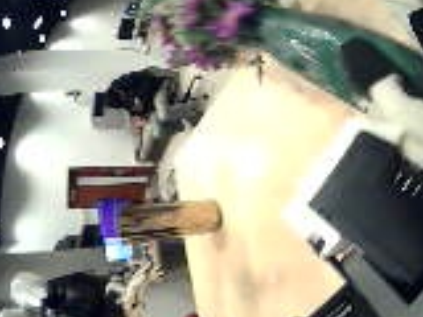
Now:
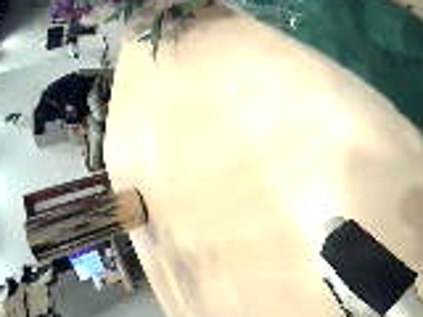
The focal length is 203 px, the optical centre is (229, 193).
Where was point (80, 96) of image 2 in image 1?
[148, 93]
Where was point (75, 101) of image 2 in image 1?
[142, 96]
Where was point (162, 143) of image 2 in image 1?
[265, 176]
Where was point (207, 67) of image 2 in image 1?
[325, 143]
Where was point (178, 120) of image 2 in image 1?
[288, 166]
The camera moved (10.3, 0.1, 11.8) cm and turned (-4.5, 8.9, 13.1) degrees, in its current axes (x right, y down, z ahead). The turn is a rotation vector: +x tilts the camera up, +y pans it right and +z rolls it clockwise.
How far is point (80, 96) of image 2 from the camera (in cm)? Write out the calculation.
In image 1: (148, 93)
Lens distortion: too large to triangulate
Estimated depth: about 168.7 cm
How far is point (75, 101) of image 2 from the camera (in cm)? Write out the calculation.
In image 1: (142, 96)
Lens distortion: too large to triangulate
Estimated depth: about 165.2 cm
